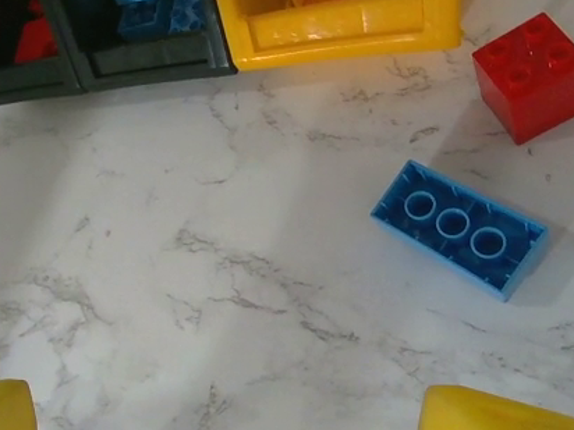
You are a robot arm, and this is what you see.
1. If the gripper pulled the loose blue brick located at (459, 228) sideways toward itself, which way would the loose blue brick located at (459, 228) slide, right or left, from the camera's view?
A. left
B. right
A
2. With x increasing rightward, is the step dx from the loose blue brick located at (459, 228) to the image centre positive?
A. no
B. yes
A
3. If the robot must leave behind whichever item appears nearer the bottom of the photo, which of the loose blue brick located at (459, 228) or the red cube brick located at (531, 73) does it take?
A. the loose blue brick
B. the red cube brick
B
